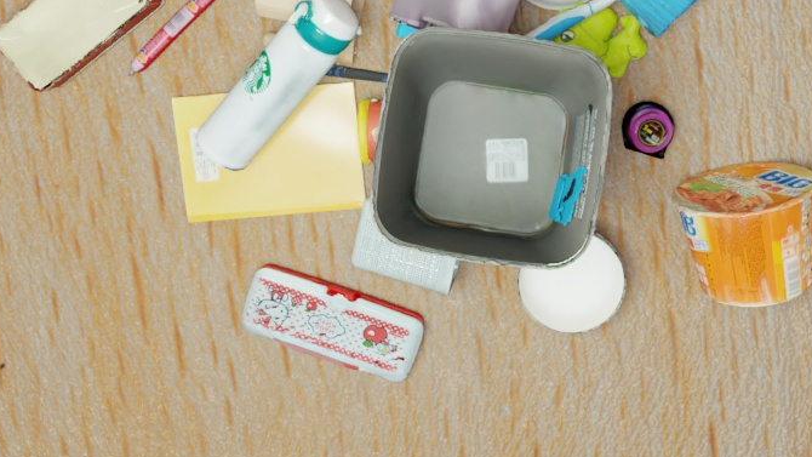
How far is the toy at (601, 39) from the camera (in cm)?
120.3
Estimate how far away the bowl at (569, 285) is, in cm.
122.0
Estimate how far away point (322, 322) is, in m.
1.23
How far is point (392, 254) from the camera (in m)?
1.17
